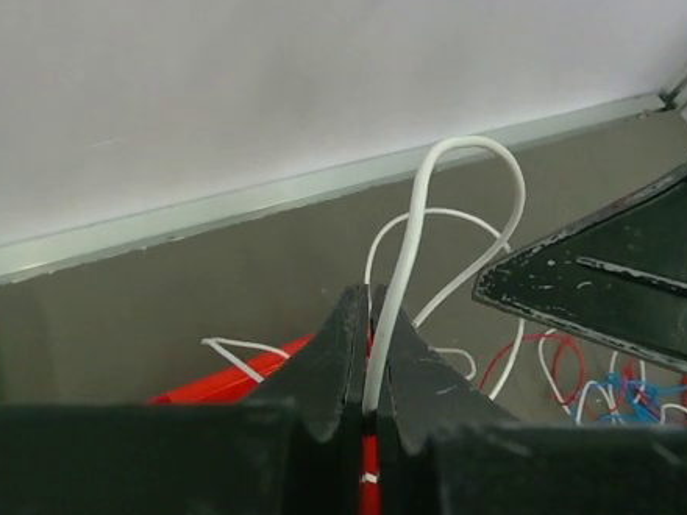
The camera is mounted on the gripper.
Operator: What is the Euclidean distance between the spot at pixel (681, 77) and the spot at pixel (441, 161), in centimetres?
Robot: Roughly 35.6 centimetres.
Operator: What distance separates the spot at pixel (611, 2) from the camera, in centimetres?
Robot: Roughly 48.8 centimetres.
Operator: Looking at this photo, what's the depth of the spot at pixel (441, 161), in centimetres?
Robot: Roughly 54.4 centimetres.
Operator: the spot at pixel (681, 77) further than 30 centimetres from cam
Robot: Yes.
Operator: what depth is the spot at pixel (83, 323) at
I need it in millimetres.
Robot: Roughly 399 millimetres.
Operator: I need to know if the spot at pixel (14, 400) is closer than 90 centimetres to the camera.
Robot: Yes.
